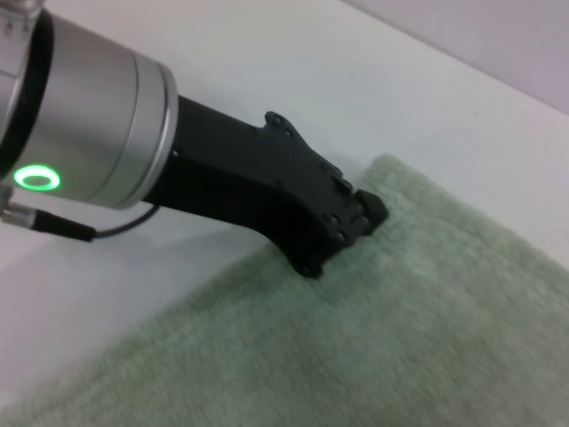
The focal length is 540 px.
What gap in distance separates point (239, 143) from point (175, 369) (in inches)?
4.21

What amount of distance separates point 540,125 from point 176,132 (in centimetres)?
26.6

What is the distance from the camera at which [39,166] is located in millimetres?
175

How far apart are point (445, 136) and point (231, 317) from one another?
19.0cm

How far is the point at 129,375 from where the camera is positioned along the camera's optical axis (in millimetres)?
250

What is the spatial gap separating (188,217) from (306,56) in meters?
0.184

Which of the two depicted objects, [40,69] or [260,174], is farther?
[260,174]

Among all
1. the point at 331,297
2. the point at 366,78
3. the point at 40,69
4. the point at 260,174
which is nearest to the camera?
the point at 40,69

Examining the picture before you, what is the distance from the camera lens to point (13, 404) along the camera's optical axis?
9.72 inches

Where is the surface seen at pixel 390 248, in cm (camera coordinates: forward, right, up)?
(29.2, 5.7, -1.9)

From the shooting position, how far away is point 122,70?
183 mm

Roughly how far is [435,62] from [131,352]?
1.001ft

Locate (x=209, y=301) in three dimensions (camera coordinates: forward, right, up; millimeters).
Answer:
(272, -37, -44)

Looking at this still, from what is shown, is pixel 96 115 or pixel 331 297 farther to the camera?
pixel 331 297

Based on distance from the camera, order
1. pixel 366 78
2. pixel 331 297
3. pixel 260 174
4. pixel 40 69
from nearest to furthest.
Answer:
pixel 40 69, pixel 260 174, pixel 331 297, pixel 366 78

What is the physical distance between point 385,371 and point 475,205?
0.123m

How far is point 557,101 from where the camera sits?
0.370m

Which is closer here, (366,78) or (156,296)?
(156,296)

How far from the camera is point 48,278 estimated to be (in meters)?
0.298

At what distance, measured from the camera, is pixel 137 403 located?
0.241 m

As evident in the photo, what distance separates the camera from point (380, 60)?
0.424 m

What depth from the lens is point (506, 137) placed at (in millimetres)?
357

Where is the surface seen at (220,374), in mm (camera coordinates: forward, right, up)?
(248, -29, -73)
